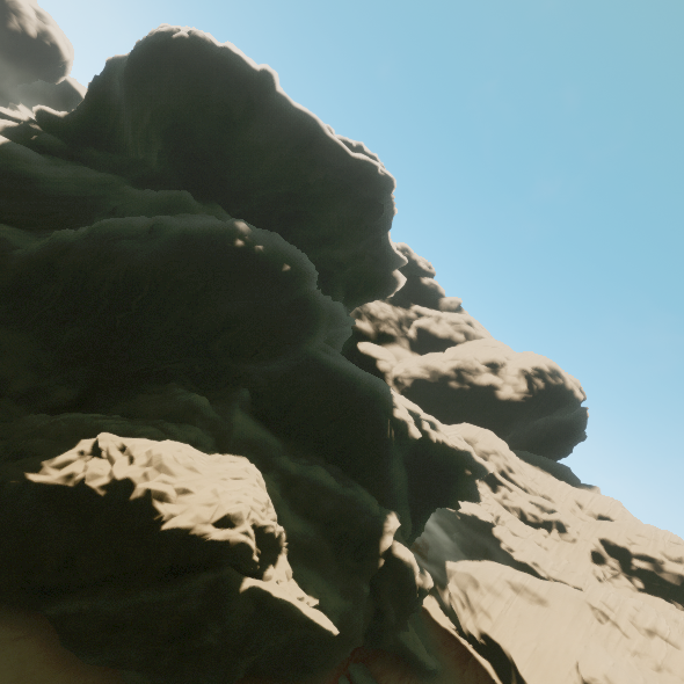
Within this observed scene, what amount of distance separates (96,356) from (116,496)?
51.3 ft

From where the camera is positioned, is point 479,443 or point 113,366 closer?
point 113,366

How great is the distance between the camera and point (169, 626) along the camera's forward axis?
46.1 feet

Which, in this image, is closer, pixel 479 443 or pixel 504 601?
pixel 504 601

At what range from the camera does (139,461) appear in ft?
52.5

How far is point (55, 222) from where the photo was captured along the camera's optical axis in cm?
3496

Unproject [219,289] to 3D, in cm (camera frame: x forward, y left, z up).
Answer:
(2873, 952, 411)

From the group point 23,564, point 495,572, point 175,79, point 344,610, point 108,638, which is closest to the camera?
point 108,638

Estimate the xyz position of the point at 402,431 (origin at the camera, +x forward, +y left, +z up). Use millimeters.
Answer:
(37896, -6198, -9169)

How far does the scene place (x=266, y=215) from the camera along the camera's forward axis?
45.3m

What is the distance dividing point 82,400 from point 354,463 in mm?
22505

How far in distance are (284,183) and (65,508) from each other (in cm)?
4016

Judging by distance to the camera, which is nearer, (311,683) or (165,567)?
(165,567)

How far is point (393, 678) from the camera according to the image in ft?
100.0

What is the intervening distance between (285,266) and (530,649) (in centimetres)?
4379

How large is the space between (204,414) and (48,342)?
12698mm

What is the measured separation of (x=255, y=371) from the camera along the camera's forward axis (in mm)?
34009

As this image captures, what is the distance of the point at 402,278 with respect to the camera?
6974 centimetres

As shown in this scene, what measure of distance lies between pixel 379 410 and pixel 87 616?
86.1 ft

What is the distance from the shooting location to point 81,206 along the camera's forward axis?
121 feet

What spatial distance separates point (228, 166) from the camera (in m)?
45.2

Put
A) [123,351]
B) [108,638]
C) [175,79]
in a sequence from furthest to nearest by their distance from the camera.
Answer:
[175,79], [123,351], [108,638]

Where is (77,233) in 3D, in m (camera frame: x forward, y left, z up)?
(28.77, 20.73, 8.48)
